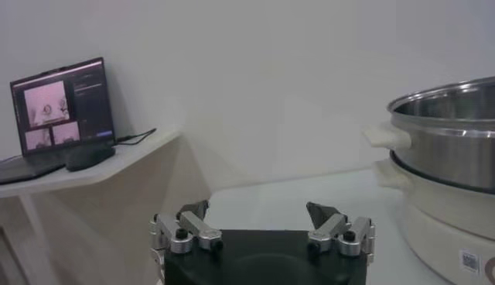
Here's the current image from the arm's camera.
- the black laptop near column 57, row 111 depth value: 75.1 cm
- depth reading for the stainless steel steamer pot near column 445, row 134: 26.5 cm
